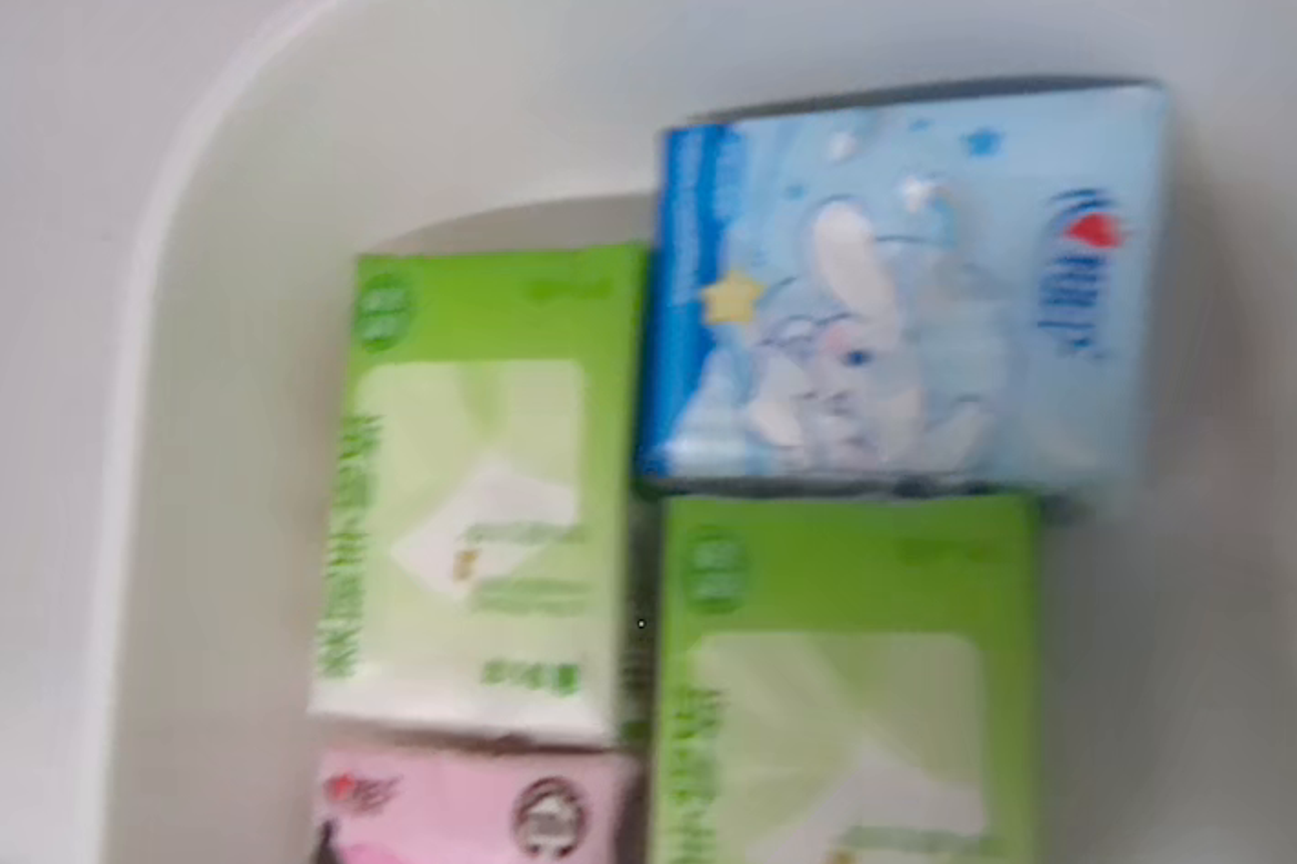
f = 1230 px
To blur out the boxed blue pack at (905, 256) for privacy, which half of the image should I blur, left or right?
right
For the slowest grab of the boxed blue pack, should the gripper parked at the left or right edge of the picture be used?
left
